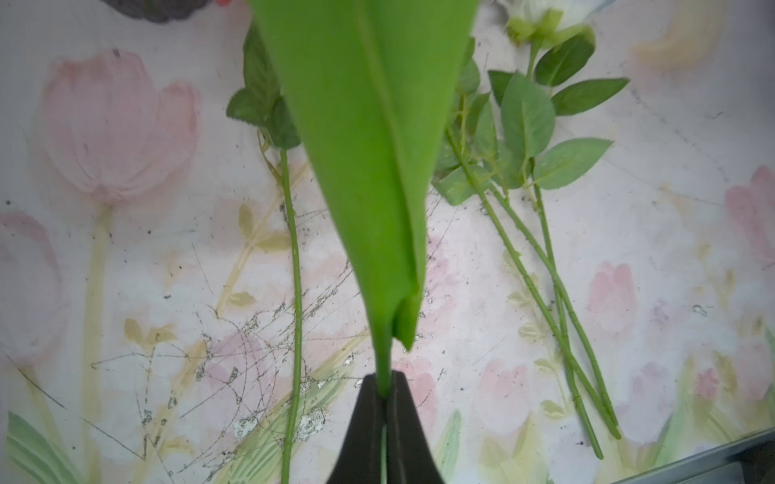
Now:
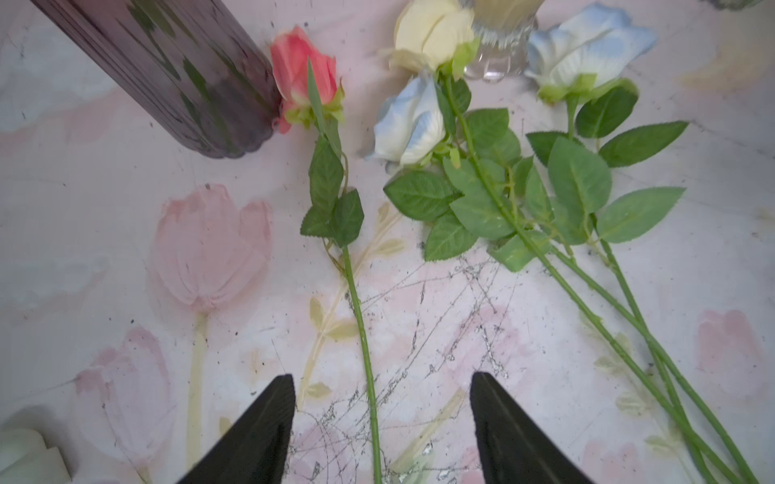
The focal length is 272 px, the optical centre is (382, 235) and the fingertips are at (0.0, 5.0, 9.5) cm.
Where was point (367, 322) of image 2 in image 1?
[301, 237]
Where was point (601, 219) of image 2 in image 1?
[538, 164]
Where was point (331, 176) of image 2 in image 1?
[272, 65]
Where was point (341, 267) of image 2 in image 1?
[278, 175]
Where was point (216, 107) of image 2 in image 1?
out of view
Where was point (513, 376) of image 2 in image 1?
[436, 302]
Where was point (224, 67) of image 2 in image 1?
out of view
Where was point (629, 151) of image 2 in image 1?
[575, 102]
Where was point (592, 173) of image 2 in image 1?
[539, 115]
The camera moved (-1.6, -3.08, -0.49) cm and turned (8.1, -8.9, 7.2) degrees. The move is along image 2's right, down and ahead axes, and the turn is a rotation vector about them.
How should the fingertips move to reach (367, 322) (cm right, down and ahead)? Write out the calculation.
In image 1: (301, 237)
Lens distortion: small, but non-square pixels can throw off triangulation
Estimated depth ≈ 23.6 cm
Right of the camera ≈ -1.3 cm
Down from the camera ≈ 7.1 cm
From the fingertips = (right, down, depth) - fingertips = (-1.3, 7.1, 23.6) - (0.0, 5.0, 9.5) = (-1.3, 2.1, 14.1) cm
Is that point where the fingertips would close? no
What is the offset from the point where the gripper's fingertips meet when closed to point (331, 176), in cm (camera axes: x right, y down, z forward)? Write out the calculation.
In image 1: (272, 65)
Lens distortion: small, but non-square pixels can throw off triangulation
Estimated depth ≈ 21.6 cm
Right of the camera ≈ -4.0 cm
Down from the camera ≈ -4.4 cm
From the fingertips = (right, down, depth) - fingertips = (-4.0, -4.4, 21.6) - (0.0, 5.0, 9.5) = (-4.0, -9.4, 12.1) cm
Is that point where the fingertips would close? no
